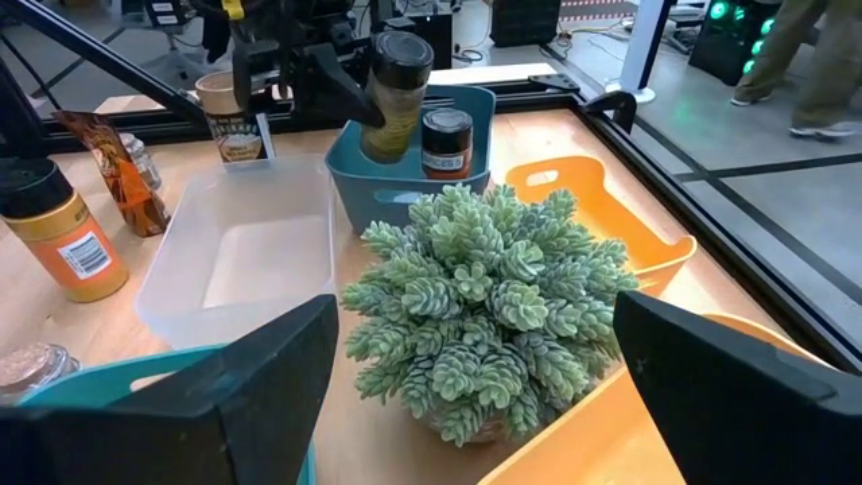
The amber packet stays where it is. Does the green spiky plant need to be moved left or right to reach it?

left

Which horizontal direction in the frame leads the green spiky plant to the black cap at [37, 189]?

left

In the wrist camera image, does the orange-labelled jar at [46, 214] need to be moved right or left to be at the green spiky plant?

right

Judging by depth from the camera, is the green spiky plant closer or farther than the orange-labelled jar?

closer

Which is it for the green spiky plant to reach the black cap at [37, 189]: farther from the camera, or closer to it?

farther

